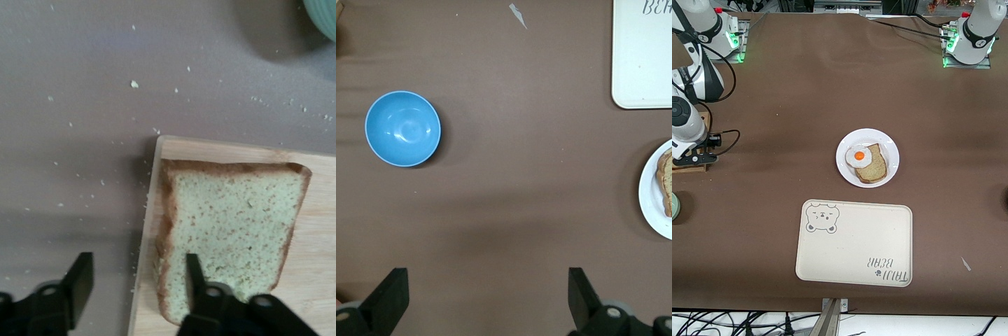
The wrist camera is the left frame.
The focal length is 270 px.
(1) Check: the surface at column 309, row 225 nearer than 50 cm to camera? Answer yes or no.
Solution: yes
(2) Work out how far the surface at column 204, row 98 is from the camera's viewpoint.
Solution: About 20.3 cm from the camera.
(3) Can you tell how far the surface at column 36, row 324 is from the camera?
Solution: Maybe 8.7 cm.
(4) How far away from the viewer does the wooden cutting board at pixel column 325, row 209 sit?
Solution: The camera is 24.7 cm from the wooden cutting board at pixel column 325, row 209.
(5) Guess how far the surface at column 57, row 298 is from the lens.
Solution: Looks like 10.8 cm.
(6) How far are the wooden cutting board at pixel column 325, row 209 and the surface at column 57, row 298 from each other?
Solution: ~23.3 cm
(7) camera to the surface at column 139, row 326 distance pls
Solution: Around 23.3 cm.
